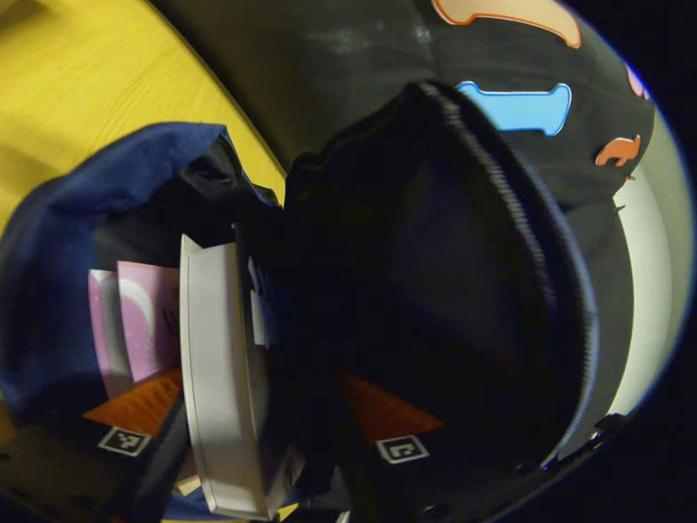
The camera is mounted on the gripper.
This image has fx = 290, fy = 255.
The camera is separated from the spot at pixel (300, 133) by 455 mm.
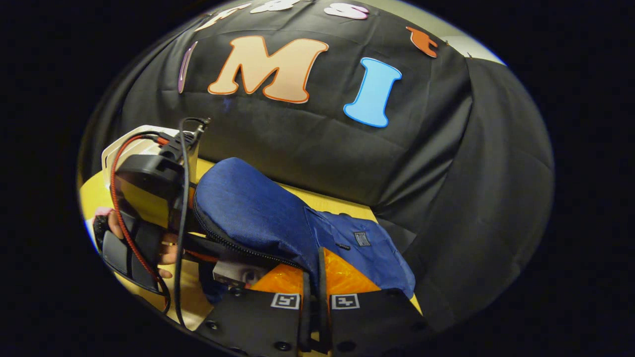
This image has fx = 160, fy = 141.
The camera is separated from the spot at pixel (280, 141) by 530 mm.
